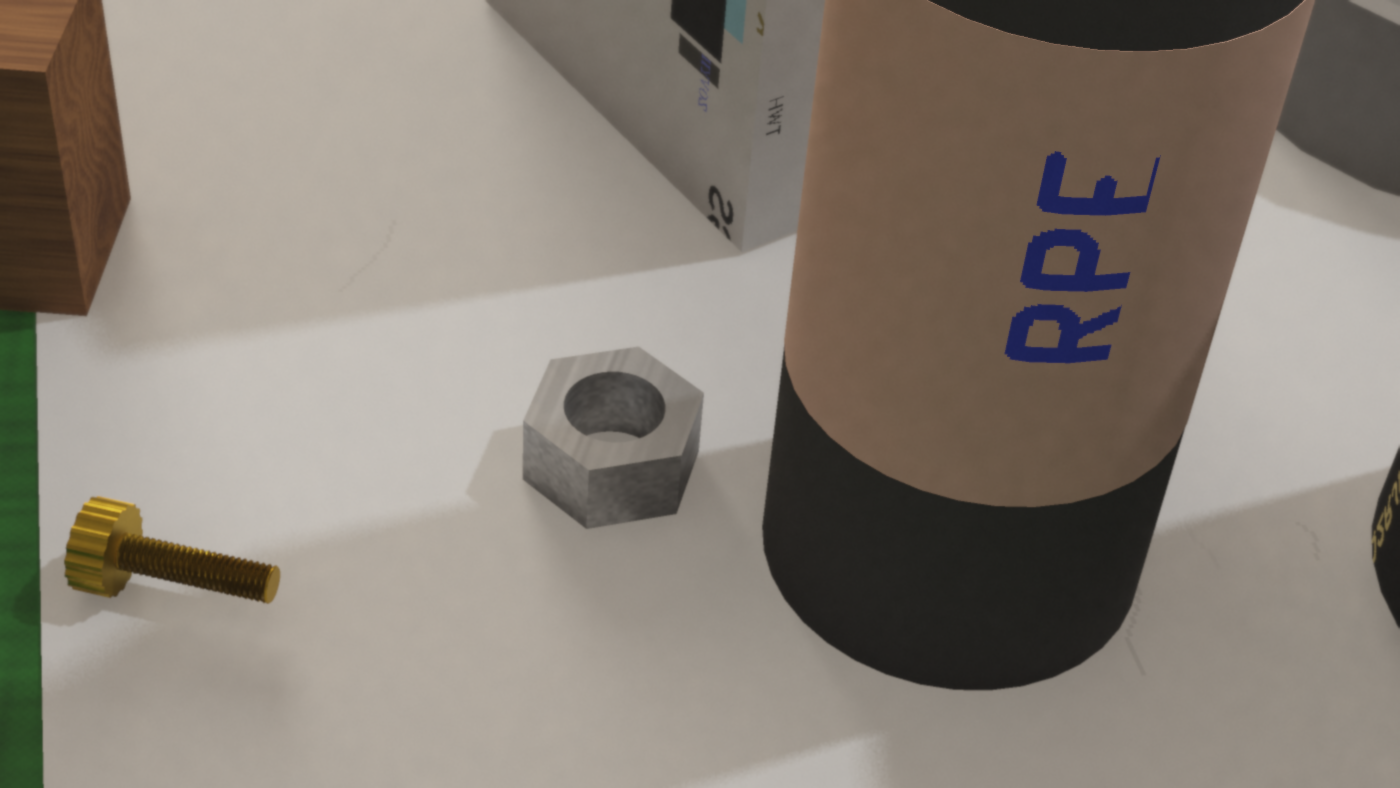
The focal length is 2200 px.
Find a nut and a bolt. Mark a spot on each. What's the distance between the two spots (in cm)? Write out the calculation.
Nut: pixel (612, 406), depth ≈ 36.0 cm
Bolt: pixel (126, 551), depth ≈ 32.6 cm
Gap in the image plane ≈ 7.4 cm
Depth gap = 36.0 − 32.6 = 3.4 cm
Total distance = √(gap in the image plane² + depth gap²) = √(7.4² + 3.4²) = 8.1 cm
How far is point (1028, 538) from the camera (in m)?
0.306
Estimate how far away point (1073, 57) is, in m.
0.251
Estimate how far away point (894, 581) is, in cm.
31.7
